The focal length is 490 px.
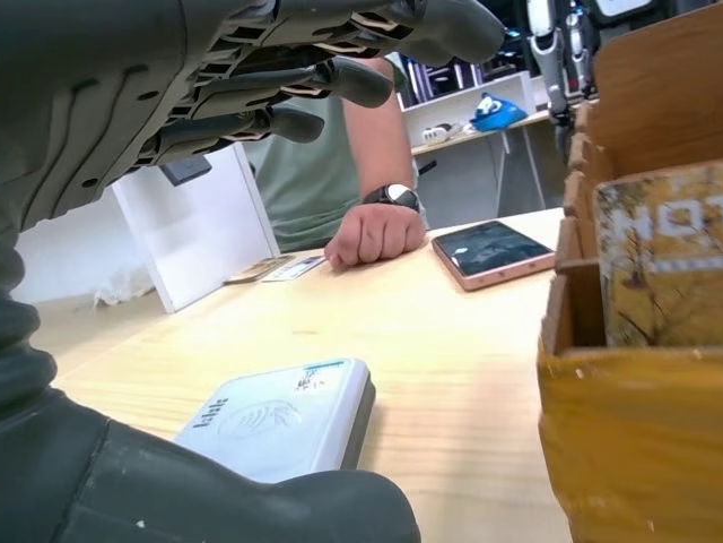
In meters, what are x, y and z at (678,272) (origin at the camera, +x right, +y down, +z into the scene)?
(0.075, 0.000, 0.112)

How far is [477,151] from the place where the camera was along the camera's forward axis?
9.773 ft

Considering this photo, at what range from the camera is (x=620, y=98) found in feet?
0.67

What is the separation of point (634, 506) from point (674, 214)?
0.07m

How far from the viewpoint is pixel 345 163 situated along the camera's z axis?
2.922 ft

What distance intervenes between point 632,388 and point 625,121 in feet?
0.49

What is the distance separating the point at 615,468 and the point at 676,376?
1.07 inches

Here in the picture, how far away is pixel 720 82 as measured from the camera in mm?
186

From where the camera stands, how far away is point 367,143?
63.3 cm

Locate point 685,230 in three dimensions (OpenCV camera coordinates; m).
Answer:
(0.076, -0.010, 0.111)

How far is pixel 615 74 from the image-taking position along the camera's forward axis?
201mm

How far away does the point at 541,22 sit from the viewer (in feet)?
6.23

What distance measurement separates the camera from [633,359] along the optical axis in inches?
3.93

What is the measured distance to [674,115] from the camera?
19.8 centimetres

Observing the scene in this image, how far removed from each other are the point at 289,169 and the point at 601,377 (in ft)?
2.78

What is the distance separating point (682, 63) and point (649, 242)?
0.398ft

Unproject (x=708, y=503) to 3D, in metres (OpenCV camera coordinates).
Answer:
(0.074, 0.049, 0.099)
